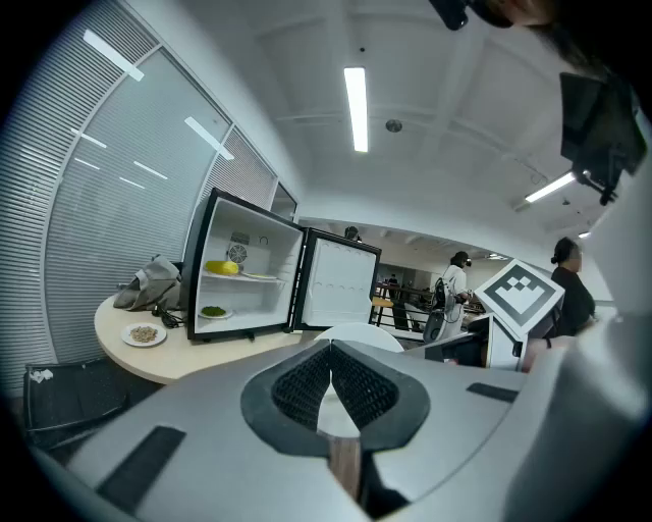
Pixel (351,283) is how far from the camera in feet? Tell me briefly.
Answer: Roughly 2.4 feet from the viewpoint.
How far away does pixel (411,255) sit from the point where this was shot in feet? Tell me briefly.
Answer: Somewhere near 12.2 feet.
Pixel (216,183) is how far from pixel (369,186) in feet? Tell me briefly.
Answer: Best guess: 8.8 feet.
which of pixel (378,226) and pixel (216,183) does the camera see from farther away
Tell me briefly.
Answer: Looks like pixel (378,226).
